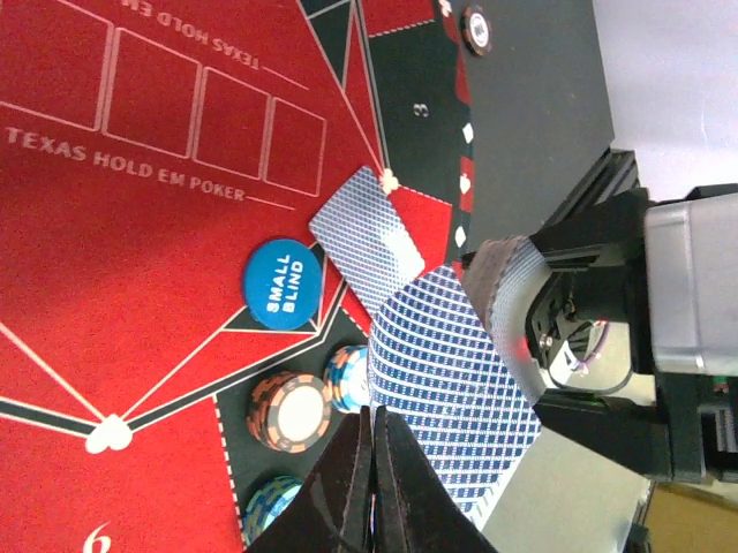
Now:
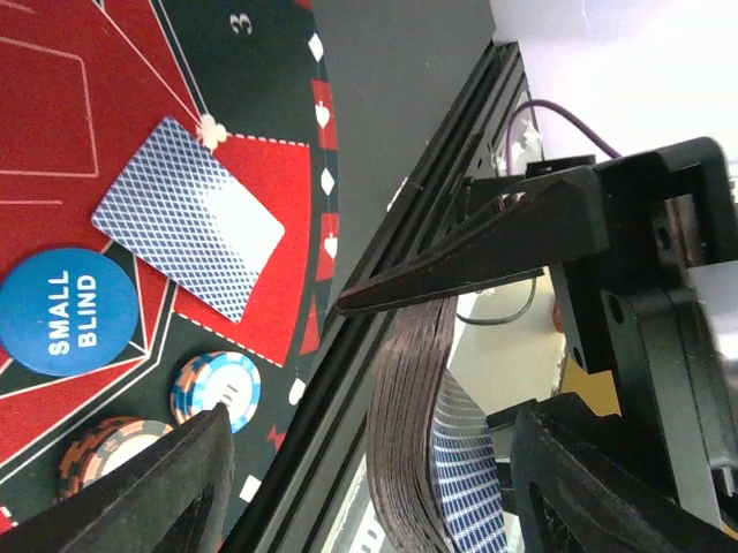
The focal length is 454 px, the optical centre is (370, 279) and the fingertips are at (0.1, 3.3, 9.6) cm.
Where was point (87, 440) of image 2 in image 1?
[273, 379]
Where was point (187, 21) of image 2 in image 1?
[388, 103]
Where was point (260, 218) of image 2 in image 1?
[410, 251]
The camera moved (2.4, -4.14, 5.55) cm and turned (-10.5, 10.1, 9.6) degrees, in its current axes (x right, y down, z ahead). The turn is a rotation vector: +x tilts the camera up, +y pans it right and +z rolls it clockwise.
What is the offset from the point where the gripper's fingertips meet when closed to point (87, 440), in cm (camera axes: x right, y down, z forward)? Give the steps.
Match in image 1: (273, 379)
Lens distortion: small
Corrected for the turn = (273, 379) rotated by (10.5, -10.1, -9.6) degrees = (201, 319)
Parallax in y = 319 - 440 = -121 px
Pixels from centre = 319 - 279 = 40 px
Depth = (focal length * move down - pixels from centre * move ahead) / parallax = (454 * (-4.14) - 40 * 5.55) / (-121) = (-1879.56 - 222) / (-121) = -2101.56 / (-121) = 17.4 cm
Right of the camera: about -11.0 cm
Down from the camera: about 6.3 cm
From the fingertips = (right, down, depth) - fingertips = (-11.0, 6.3, 17.4) - (0.1, 3.3, 9.6) = (-11.1, 3.0, 7.8) cm
If I closed now, would that point be between the fingertips? no
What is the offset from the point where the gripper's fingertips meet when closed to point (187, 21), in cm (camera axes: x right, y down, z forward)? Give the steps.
Match in image 1: (388, 103)
Lens distortion: small
Corrected for the turn = (388, 103) rotated by (10.5, -10.1, -9.6) degrees = (265, 2)
Parallax in x = 265 - 187 = 78 px
Pixels from centre = 265 - 370 = -105 px
Depth = (focal length * move right - pixels from centre * move ahead) / parallax = (454 * 2.4 - (-105) * 5.55) / 78 = (1089.6 - (-582.75)) / 78 = 1672.35 / 78 = 21.4 cm
Right of the camera: about -8.8 cm
Down from the camera: about -12.4 cm
From the fingertips = (right, down, depth) - fingertips = (-8.8, -12.4, 21.4) - (0.1, 3.3, 9.6) = (-8.9, -15.7, 11.8) cm
If I closed now, would that point be between the fingertips? no
